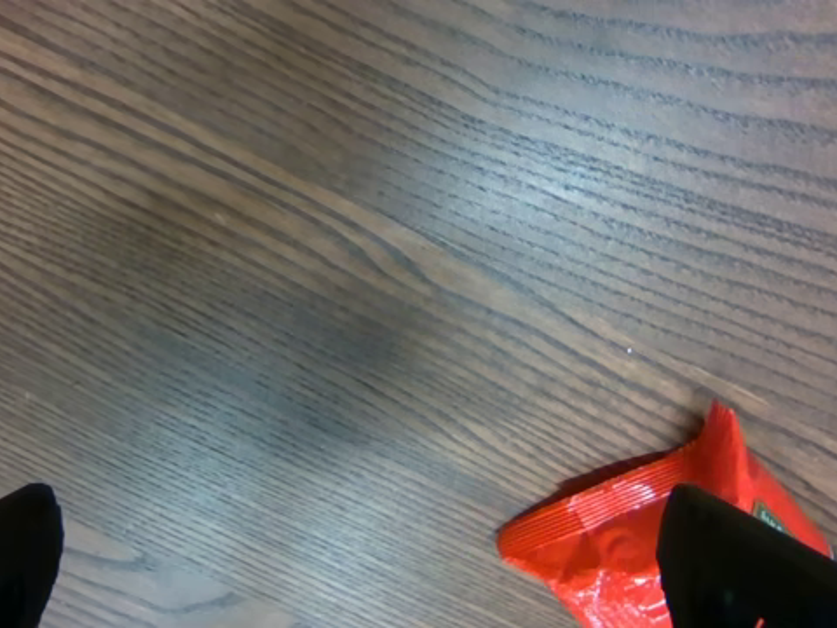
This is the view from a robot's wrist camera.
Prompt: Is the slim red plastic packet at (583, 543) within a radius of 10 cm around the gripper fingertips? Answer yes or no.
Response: no

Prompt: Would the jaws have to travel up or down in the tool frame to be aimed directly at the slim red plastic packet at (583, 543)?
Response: down

